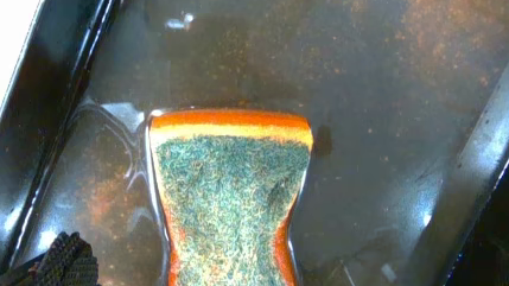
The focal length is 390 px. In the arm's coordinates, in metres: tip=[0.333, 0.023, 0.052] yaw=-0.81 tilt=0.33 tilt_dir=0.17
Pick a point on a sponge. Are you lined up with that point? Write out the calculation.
Sponge: at (227, 204)
Going straight down, the gripper lands at: (263, 204)
Error right in the image ~ -0.012 m
Error up in the image ~ 0.000 m
Image right, in the arm's axes = (cos(yaw), sin(yaw)) = (cos(-0.81), sin(-0.81)) = (0.689, -0.724)
Image up, in the arm's axes = (-sin(yaw), cos(yaw)) = (0.724, 0.689)
Move = error right * image right + error up * image up = -0.012 * (0.689, -0.724) + 0.000 * (0.724, 0.689) = (-0.008, 0.009) m
New position = tip + move = (0.333, 0.023) + (-0.008, 0.009) = (0.325, 0.032) m
Length of the move = sqrt((-0.008)**2 + 0.009**2) = 0.012 m
Lined up (within 0.02 m)? 0.012 < 0.02, so yes
